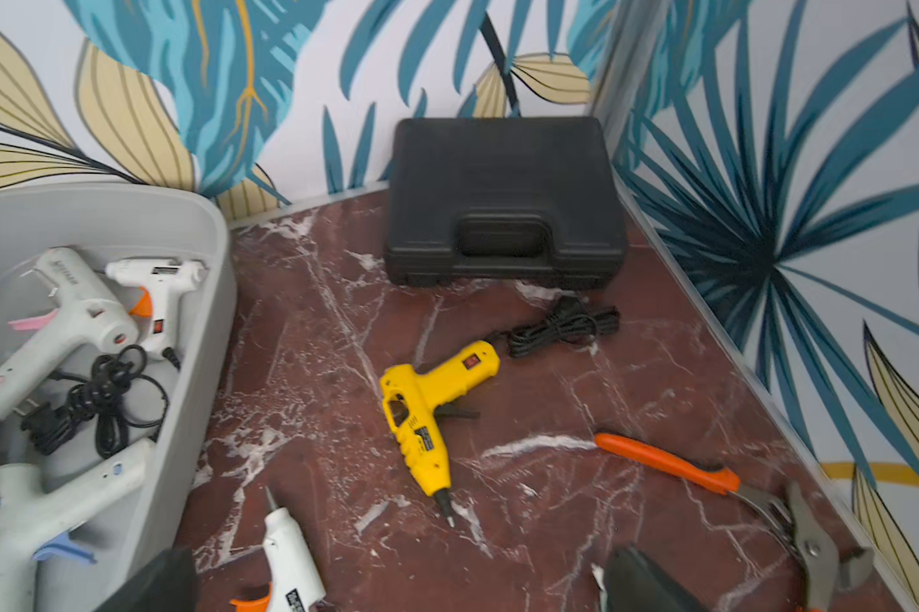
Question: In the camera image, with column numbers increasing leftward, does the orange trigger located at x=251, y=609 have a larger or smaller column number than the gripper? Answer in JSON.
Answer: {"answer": "larger"}

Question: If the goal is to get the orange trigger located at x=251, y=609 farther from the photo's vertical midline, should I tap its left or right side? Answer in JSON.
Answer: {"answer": "right"}

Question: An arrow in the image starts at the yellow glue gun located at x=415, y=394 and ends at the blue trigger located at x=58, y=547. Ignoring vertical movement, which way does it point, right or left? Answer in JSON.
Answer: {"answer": "left"}

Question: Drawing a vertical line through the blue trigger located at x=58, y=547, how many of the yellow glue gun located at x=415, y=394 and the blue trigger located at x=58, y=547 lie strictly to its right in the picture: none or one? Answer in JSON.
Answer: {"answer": "one"}

